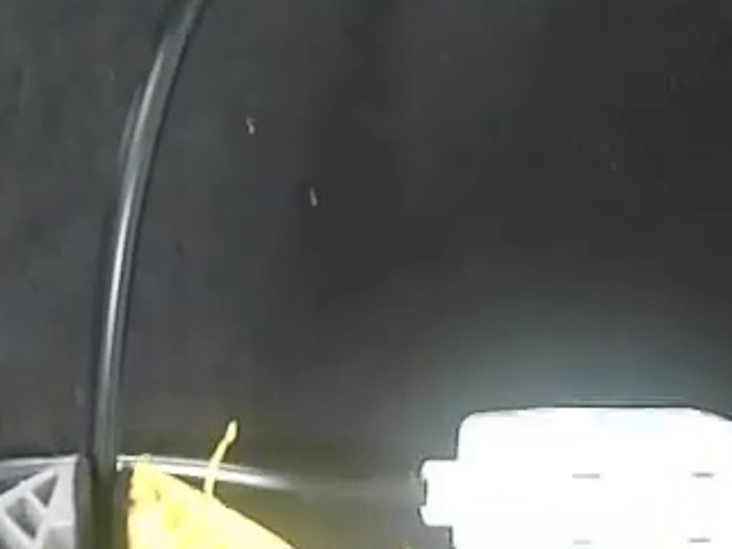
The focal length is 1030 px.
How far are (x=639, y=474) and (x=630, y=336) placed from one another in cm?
3.0

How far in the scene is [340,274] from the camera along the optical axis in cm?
19.1

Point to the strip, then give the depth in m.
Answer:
(605, 502), 0.183 m

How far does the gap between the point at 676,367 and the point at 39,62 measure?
0.130 m

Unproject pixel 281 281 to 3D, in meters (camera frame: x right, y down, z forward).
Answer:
(-0.015, 0.001, 0.189)

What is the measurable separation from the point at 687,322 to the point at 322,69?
83 millimetres

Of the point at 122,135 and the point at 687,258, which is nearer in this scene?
the point at 122,135

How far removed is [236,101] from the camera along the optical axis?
18.7 centimetres

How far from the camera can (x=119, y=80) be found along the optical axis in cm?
18.3

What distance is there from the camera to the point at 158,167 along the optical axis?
0.605 feet

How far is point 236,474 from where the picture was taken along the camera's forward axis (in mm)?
188

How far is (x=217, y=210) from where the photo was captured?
0.187 metres

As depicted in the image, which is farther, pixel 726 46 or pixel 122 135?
pixel 726 46

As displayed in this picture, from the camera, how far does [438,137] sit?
0.635 ft

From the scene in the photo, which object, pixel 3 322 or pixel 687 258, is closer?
pixel 3 322

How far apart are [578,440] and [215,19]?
97 mm

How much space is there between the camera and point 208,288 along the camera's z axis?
18.7 cm

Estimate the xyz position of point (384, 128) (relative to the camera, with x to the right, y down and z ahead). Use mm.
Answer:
(3, -26, 192)
